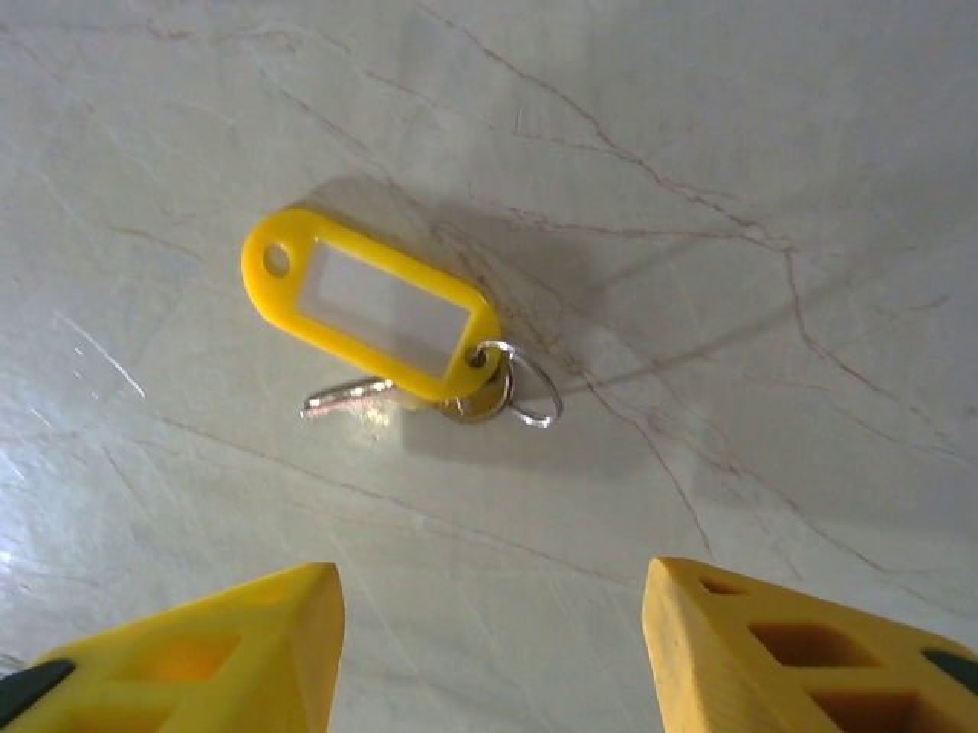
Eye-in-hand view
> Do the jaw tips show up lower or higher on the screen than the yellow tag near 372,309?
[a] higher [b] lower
[b] lower
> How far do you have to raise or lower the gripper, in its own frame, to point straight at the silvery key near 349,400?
Up by 1.6 cm
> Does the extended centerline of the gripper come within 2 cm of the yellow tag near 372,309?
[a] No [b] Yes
[a] No
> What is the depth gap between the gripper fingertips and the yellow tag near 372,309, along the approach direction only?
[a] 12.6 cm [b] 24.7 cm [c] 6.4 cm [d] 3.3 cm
[d] 3.3 cm
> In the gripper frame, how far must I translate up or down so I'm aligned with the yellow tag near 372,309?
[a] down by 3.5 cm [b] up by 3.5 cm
[b] up by 3.5 cm
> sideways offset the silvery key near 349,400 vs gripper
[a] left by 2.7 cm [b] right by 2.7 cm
[a] left by 2.7 cm
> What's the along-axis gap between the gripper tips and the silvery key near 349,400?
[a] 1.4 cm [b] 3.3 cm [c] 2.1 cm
[b] 3.3 cm
